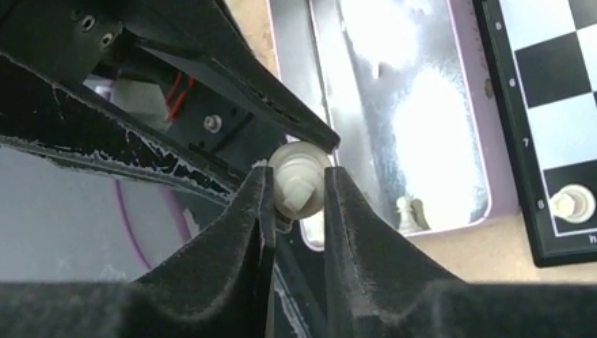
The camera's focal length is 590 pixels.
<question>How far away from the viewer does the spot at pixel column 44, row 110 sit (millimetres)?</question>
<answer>The camera is 122 millimetres from the spot at pixel column 44, row 110.</answer>
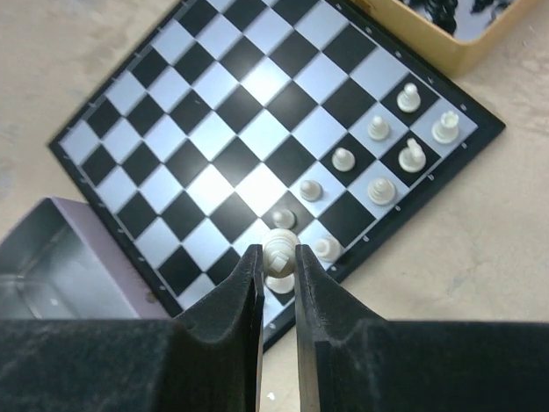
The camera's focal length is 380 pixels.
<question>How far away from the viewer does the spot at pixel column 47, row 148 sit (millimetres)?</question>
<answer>The camera is 371 millimetres from the spot at pixel column 47, row 148.</answer>
